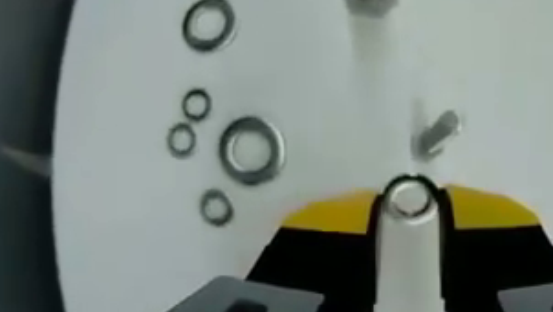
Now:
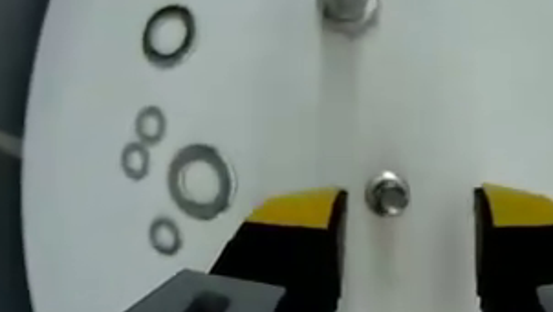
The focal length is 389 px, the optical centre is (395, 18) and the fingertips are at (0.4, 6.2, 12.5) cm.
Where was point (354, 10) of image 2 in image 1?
out of view
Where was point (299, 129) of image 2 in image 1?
[338, 98]
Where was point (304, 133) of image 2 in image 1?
[343, 100]
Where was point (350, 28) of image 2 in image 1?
[378, 7]
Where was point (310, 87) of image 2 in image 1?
[343, 63]
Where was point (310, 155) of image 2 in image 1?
[350, 119]
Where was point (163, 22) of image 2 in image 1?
[202, 13]
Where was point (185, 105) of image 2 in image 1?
[229, 85]
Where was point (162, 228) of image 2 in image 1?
[212, 200]
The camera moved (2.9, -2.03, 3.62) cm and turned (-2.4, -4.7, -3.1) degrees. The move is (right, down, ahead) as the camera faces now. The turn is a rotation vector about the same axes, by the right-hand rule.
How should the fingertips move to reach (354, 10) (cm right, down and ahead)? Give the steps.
Match in image 1: out of view, so can't triangulate
Estimated depth ≈ 17.7 cm
Right of the camera = (x - centre x) · depth / focal length = (354 - 395) · 17.7 / 389 = -1.9 cm
Down from the camera = (y - centre y) · depth / focal length = (10 - 18) · 17.7 / 389 = -0.4 cm
Offset = (right, down, depth) - fingertips = (-1.9, -0.4, 17.7) - (0.4, 6.2, 12.5) = (-2.3, -6.6, 5.2) cm
Would the fingertips close on that exact spot? no
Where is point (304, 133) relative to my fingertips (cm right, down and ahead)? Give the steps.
Match in image 1: (343, 100)
Lens distortion: small
Corrected for the turn = (343, 100) rotated by (2.4, 4.7, 3.1) degrees = (372, 81)
Shift in x = 372 - 304 = 68 px
Pixels from centre = 372 - 395 = -23 px
Depth = (focal length · move right - pixels from centre · move ahead) / shift = (389 · 2.9 - (-23) · 3.62) / 68 = (1128.1 - (-83.26)) / 68 = 1211.36 / 68 = 17.8 cm
Right of the camera ≈ -4.4 cm
Down from the camera ≈ 5.5 cm
Offset = (right, down, depth) - fingertips = (-4.4, 5.5, 17.8) - (0.4, 6.2, 12.5) = (-4.8, -0.7, 5.3) cm
Would the fingertips close on that exact spot? no
